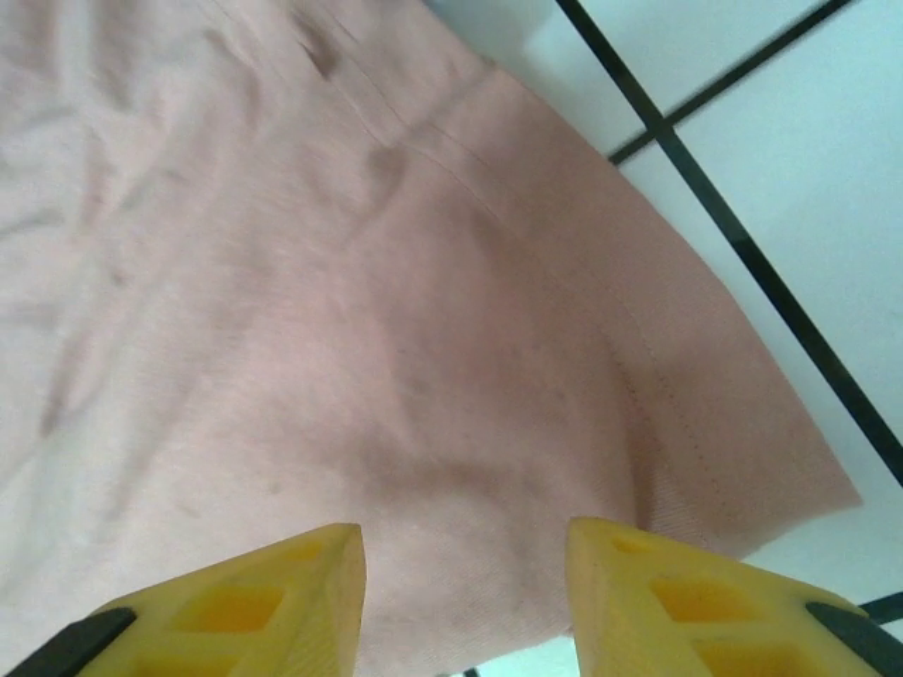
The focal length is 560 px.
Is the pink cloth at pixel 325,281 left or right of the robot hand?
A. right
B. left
B

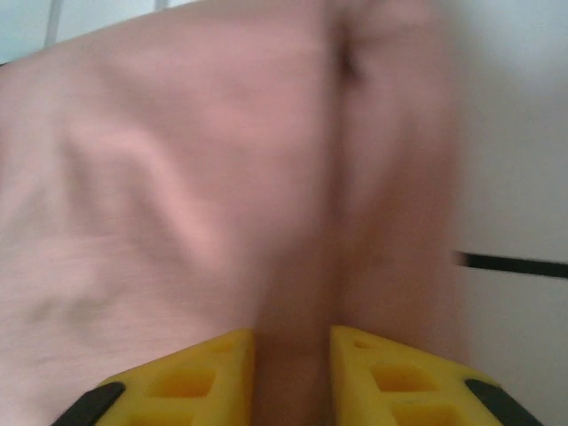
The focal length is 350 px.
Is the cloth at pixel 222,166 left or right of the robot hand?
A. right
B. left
B

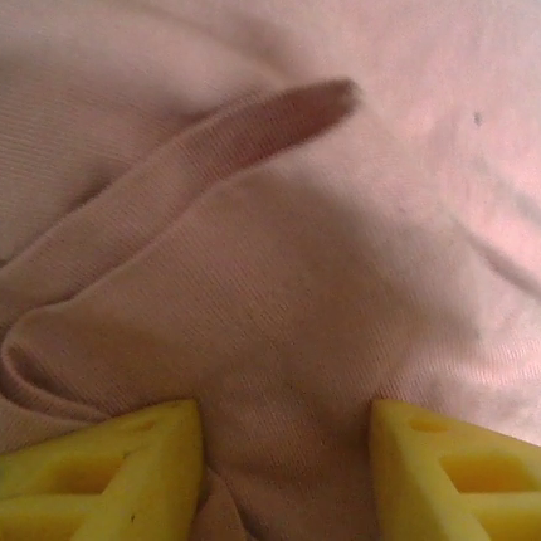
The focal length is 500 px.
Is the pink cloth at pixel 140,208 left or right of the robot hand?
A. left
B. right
A

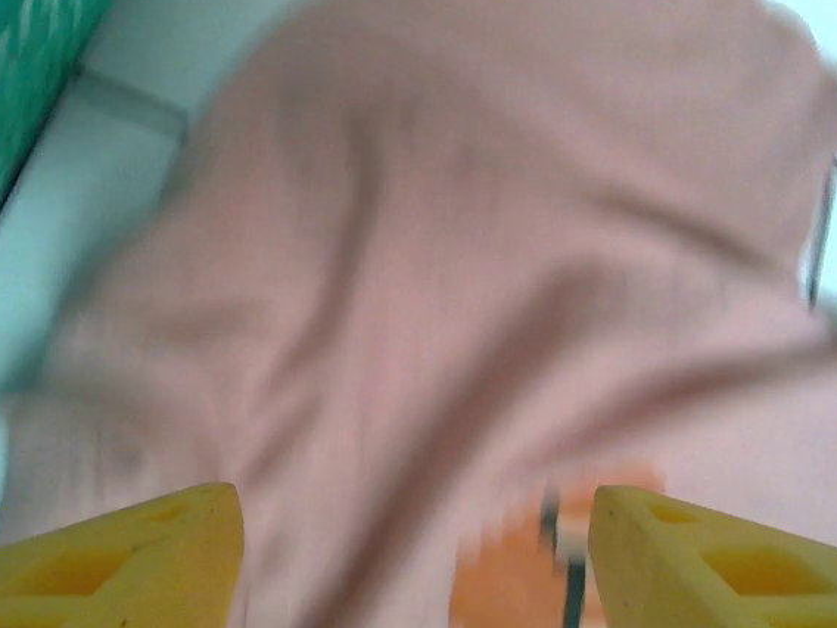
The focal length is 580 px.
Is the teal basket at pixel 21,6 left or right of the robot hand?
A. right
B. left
B

